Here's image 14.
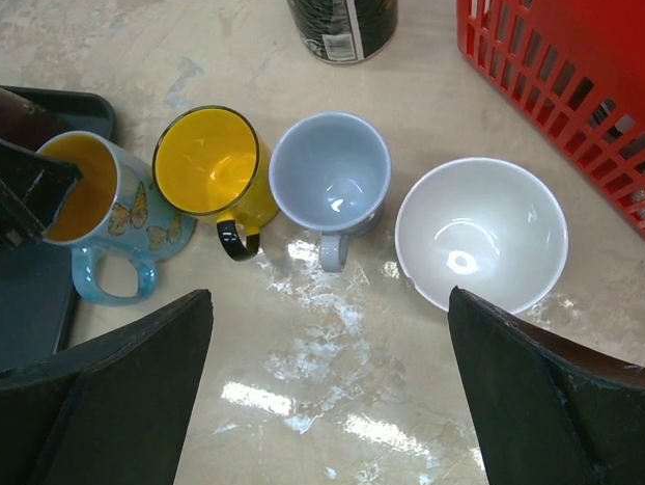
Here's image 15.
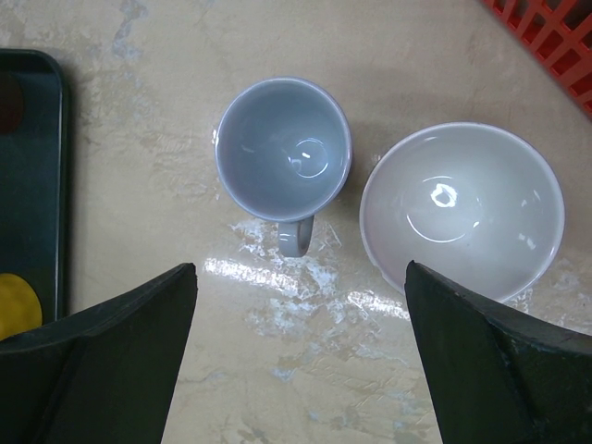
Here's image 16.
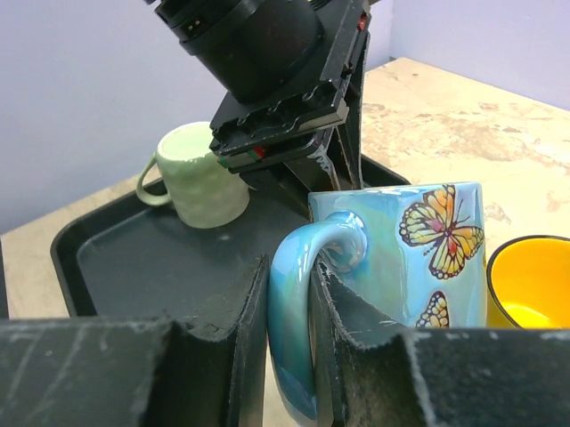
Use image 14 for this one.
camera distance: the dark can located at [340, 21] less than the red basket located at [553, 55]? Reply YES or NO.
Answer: NO
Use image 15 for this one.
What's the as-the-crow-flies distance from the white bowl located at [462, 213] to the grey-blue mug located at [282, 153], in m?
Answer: ~0.145 m
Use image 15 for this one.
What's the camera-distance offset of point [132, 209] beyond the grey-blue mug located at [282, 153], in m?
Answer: About 0.074 m.
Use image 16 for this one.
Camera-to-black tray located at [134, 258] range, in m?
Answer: Roughly 0.372 m from the viewpoint.
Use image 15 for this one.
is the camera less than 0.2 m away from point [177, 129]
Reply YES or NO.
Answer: NO
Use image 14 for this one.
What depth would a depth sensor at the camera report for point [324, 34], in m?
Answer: Estimated at 0.357 m.
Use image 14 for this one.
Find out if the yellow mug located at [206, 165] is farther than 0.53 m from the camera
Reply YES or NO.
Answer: NO
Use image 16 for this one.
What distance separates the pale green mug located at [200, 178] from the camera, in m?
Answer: It's about 0.345 m away.
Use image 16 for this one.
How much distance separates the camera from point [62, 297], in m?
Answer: About 0.346 m from the camera.
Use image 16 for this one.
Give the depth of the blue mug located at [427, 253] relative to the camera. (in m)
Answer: Maybe 0.142 m.
